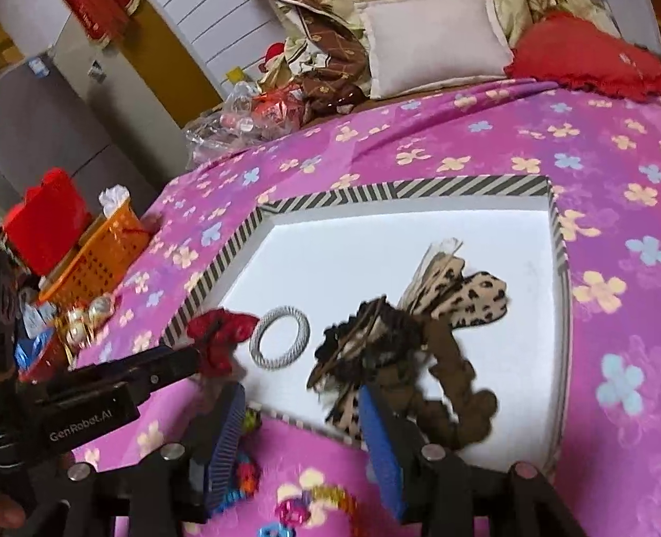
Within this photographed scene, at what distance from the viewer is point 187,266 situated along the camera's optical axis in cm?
45.7

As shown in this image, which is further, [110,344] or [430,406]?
[110,344]

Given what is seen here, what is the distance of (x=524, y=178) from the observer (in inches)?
8.71

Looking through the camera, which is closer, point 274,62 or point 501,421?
point 501,421

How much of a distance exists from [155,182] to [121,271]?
134.0 cm

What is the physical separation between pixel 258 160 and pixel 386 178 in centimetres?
41.8

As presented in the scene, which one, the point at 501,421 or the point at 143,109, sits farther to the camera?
the point at 143,109

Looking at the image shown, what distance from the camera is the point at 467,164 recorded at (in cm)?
33.0

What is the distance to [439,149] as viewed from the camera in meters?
0.381

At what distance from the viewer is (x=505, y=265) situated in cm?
21.4

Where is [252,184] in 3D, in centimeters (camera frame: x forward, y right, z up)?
(58.7, -14.5, 16.3)

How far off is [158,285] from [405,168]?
40.5 cm

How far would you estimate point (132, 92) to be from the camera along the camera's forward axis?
4.145 ft

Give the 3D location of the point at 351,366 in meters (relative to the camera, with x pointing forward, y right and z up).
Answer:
(0.168, 0.012, -0.053)

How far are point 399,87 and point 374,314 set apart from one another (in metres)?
0.753

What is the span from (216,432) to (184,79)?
151.1 cm

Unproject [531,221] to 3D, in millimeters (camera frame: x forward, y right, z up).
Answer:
(230, 168, 44)

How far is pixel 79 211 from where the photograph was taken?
0.557 m

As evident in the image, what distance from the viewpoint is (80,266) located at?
0.509 m

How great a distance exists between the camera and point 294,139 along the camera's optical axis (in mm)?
693

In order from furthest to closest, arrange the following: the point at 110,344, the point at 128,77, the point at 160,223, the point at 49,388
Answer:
the point at 128,77, the point at 160,223, the point at 110,344, the point at 49,388

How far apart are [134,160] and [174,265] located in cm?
158.5

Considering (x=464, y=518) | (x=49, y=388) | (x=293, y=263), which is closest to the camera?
(x=464, y=518)
